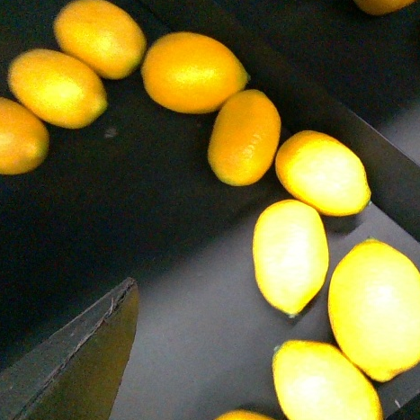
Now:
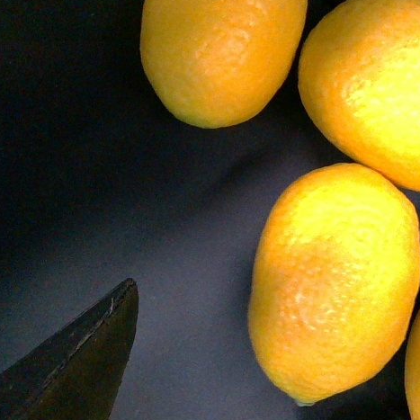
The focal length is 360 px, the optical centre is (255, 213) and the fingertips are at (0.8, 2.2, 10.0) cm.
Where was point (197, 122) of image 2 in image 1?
[230, 183]
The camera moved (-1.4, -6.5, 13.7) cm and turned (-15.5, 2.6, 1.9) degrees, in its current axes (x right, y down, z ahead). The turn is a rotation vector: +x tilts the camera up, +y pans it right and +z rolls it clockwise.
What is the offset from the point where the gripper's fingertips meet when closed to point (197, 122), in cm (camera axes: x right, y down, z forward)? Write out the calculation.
Same point in image 1: (230, 183)
Lens distortion: small
Corrected for the turn = (230, 183) rotated by (15.5, -2.6, -1.9) degrees = (209, 81)
Parallax in y = 81 − 122 = -41 px
Pixels from centre = 81 − 213 = -132 px
Depth = (focal length × move down − pixels from centre × move ahead) / parallax = (360 × (-6.5) − (-132) × 13.7) / (-41) = (-2340 − (-1808.4)) / (-41) = -531.6 / (-41) = 13.0 cm
Right of the camera = (x − centre x) × depth / focal length = (197 − 255) × 13.0 / 360 = -2.1 cm
Down from the camera = (y − centre y) × depth / focal length = (122 − 213) × 13.0 / 360 = -3.3 cm
From the fingertips = (right, down, depth) − fingertips = (-2.1, -3.3, 13.0) − (0.8, 2.2, 10.0) = (-2.9, -5.5, 3.0) cm
Between the fingers? no
